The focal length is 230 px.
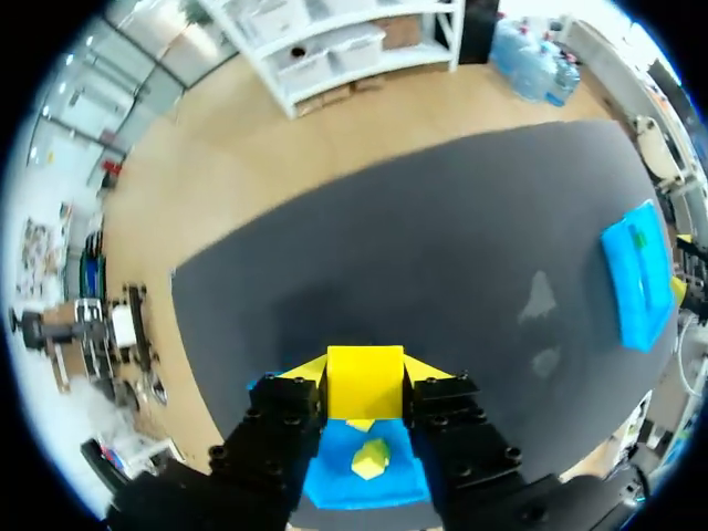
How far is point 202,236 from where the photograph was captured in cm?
117.7

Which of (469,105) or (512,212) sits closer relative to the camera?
(512,212)

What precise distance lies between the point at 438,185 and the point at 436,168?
26 millimetres

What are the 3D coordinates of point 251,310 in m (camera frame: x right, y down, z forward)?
(-0.165, 0.059, 0.309)

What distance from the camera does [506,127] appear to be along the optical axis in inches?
37.69

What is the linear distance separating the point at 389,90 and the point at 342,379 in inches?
59.19

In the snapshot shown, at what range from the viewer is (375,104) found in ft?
3.559

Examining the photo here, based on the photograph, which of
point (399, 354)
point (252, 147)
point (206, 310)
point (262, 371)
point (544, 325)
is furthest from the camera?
point (252, 147)

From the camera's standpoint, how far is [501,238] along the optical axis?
0.266 meters

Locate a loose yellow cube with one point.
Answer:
(371, 456)

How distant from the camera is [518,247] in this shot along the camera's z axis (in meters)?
0.262

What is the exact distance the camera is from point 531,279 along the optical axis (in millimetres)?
255

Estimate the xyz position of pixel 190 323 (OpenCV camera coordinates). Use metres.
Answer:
(-0.315, 0.097, 0.328)

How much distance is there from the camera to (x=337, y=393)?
93 mm

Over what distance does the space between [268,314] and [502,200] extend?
363 millimetres

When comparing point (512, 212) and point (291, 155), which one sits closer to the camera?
point (512, 212)

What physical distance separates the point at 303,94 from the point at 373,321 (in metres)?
1.338

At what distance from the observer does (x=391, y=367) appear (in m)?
0.098
